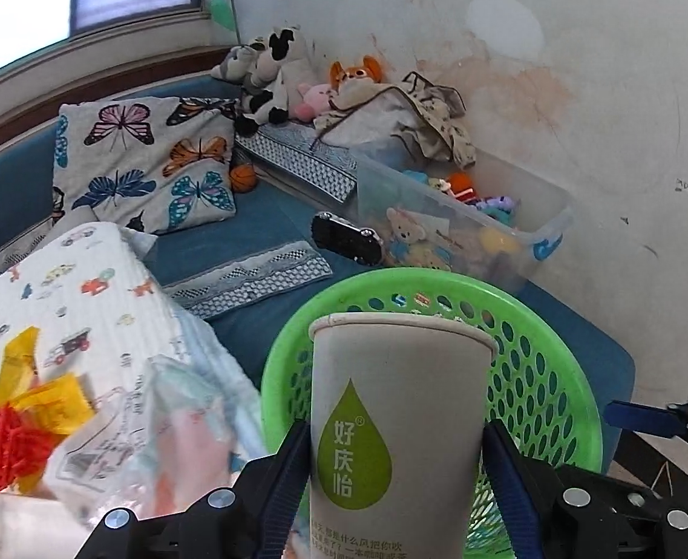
The distance separating the surface at column 624, row 424 and the green basket at column 542, row 382 is roughly 5 inches.
The surface at column 657, row 132 lies at a distance from the paper cup at column 397, row 454 of about 32 inches.
Between the surface at column 624, row 424 and the surface at column 232, row 253, the greater distance from the camera belongs to the surface at column 232, row 253.
